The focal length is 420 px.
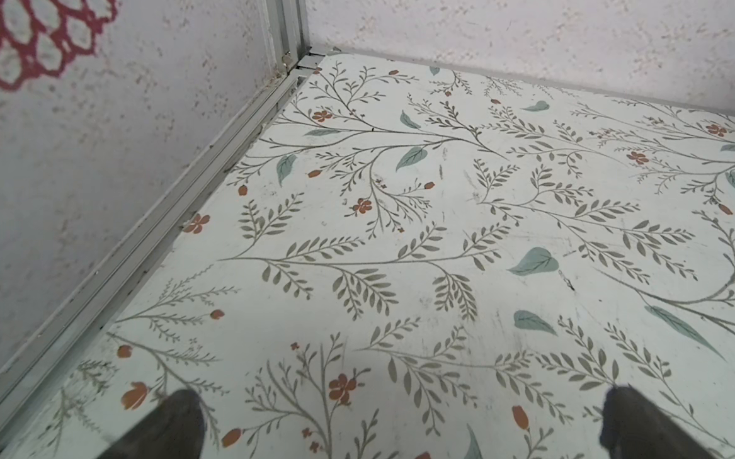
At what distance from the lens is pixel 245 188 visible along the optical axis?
300 millimetres

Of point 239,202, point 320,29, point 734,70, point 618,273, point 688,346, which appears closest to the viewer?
point 688,346

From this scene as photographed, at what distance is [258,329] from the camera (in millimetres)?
234

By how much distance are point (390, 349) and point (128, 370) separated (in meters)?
0.125

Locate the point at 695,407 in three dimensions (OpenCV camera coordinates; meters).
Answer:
(0.151, 0.076, 0.189)

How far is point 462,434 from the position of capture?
0.194 metres

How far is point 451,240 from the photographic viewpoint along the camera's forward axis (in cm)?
25.9

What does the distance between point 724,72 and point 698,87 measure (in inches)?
0.92

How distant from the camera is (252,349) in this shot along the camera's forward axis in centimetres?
22.8

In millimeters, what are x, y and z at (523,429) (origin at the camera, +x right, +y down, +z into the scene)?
(70, 82, 192)

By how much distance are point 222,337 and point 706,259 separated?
27.6 centimetres

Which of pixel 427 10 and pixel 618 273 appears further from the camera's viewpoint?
pixel 427 10

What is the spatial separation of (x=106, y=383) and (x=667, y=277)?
0.295 m

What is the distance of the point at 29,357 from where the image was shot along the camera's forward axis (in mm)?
260

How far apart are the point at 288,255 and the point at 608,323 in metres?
0.182

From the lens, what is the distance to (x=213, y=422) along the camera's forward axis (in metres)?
0.208

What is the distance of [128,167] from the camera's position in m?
0.333

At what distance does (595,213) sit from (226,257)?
0.759 feet

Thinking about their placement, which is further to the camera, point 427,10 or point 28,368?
point 427,10

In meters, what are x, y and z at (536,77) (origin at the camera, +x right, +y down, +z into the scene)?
(0.174, -0.148, 0.406)

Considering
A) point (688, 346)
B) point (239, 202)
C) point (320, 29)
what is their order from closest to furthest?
point (688, 346), point (239, 202), point (320, 29)

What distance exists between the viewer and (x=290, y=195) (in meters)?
0.292

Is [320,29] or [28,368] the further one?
[320,29]
